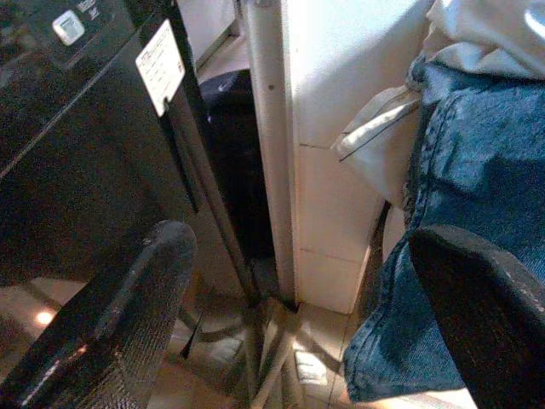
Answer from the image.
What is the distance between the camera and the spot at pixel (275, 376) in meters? 0.782 m.
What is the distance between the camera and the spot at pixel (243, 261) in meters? 0.598 m.
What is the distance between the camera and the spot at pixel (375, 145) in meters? 0.253 m.
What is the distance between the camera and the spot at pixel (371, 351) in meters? 0.183 m.
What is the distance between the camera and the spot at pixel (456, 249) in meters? 0.079 m.
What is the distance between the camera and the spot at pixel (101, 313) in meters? 0.060 m.
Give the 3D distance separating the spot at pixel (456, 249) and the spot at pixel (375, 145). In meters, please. 0.185 m.
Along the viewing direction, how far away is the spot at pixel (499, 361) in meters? 0.066 m.
